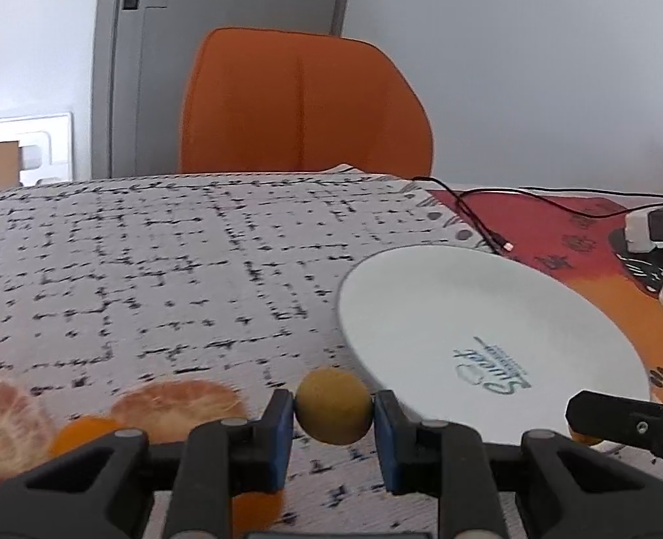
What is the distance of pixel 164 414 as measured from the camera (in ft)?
0.693

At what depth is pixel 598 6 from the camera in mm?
762

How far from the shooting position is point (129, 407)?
209 millimetres

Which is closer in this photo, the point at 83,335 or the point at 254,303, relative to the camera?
the point at 83,335

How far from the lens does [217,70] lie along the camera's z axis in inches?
26.59

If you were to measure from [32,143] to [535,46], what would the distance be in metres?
1.514

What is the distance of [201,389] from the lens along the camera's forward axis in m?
0.225

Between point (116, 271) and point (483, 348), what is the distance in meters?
0.261

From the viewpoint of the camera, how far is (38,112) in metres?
1.350

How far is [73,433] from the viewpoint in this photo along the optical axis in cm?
17.1

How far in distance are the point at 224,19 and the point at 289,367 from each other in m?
1.542

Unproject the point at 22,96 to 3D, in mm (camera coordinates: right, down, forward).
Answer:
(-1017, -578, 1296)

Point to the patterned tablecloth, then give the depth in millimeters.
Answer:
(80, 256), 333 millimeters

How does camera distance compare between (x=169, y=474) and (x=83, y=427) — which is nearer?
(x=169, y=474)

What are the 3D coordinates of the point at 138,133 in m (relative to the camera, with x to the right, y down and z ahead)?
(-0.665, -0.473, 1.541)

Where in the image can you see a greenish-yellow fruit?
(333, 404)

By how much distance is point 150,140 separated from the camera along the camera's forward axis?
1.571 meters

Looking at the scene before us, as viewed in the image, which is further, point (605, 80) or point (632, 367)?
point (605, 80)

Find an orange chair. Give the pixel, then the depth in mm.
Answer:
[303,102], 813 mm

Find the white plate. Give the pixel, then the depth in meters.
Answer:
[446,301], 0.342 meters

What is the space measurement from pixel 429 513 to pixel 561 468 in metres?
0.146
